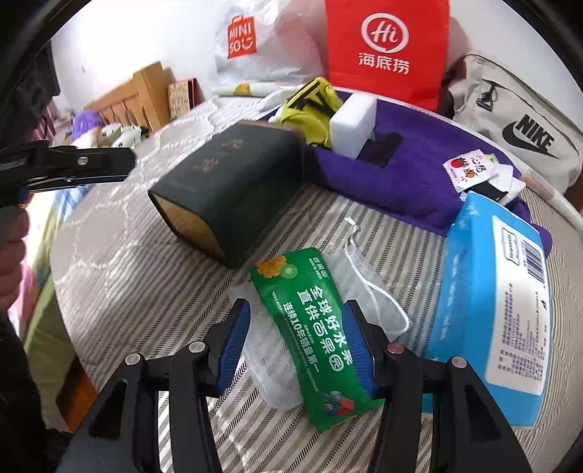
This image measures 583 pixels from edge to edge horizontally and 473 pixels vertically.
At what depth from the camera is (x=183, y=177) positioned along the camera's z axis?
0.146 meters

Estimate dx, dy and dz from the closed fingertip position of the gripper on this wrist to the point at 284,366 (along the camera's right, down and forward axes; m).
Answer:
(-0.009, 0.041, 0.002)

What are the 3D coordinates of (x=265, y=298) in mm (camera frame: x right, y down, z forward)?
(-21, 35, 150)

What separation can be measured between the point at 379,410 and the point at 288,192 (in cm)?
18.5

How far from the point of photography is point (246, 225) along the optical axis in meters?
0.158

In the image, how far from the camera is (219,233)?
5.32 inches

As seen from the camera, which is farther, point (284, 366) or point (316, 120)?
point (316, 120)

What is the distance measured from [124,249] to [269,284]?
0.573 feet

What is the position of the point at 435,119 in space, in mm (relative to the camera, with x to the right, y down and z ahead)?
(213, -195, 254)

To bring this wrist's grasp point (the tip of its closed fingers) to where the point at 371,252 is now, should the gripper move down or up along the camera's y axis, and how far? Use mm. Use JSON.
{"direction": "up", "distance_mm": 32}

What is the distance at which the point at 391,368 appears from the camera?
0.220 ft

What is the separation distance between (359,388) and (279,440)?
0.062 metres

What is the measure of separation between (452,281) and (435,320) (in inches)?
1.22

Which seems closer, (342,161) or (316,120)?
(342,161)

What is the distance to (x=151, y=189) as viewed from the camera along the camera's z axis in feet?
0.475

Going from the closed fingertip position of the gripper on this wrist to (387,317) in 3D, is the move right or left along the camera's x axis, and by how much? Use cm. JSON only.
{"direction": "right", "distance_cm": 6.4}

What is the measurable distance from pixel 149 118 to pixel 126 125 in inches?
17.40

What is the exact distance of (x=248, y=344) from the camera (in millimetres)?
140

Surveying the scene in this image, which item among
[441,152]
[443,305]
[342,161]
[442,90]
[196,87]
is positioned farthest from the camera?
[196,87]

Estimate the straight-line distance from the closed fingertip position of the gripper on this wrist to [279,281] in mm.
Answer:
31

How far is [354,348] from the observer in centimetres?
9.3

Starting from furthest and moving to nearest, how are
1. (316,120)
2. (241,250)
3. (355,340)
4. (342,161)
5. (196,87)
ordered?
1. (196,87)
2. (316,120)
3. (342,161)
4. (241,250)
5. (355,340)

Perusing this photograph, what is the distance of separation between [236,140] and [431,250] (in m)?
0.193

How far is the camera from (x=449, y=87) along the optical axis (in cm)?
26.6

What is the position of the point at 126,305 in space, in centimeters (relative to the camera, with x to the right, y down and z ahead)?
(-15.5, 5.3, 15.8)

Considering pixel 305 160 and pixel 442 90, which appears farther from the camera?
pixel 442 90

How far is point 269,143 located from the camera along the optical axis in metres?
0.162
